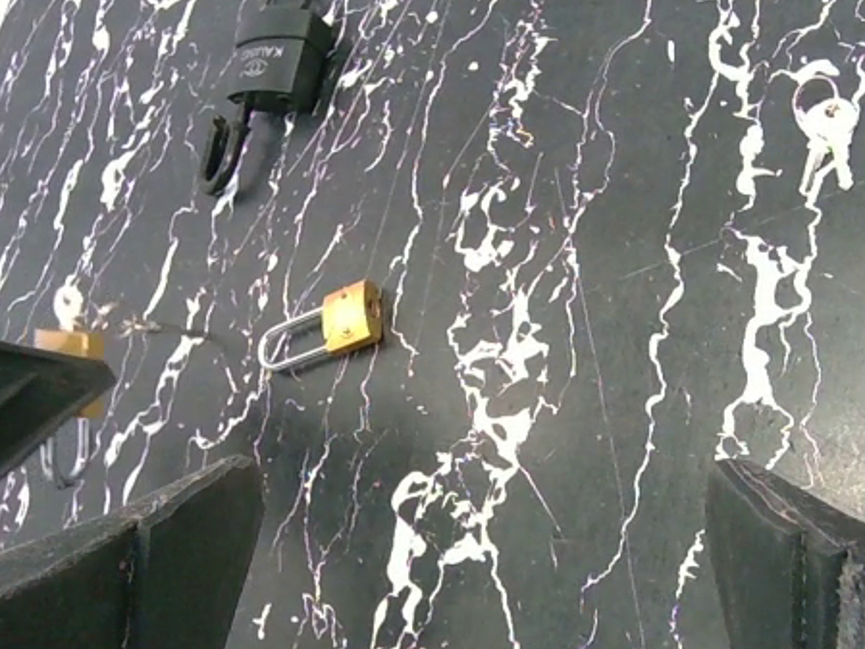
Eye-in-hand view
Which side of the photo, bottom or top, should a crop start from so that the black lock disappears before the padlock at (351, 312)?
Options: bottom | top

top

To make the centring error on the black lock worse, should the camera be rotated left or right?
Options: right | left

right

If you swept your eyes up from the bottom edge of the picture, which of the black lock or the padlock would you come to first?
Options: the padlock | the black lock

the padlock

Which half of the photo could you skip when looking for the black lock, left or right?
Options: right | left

right

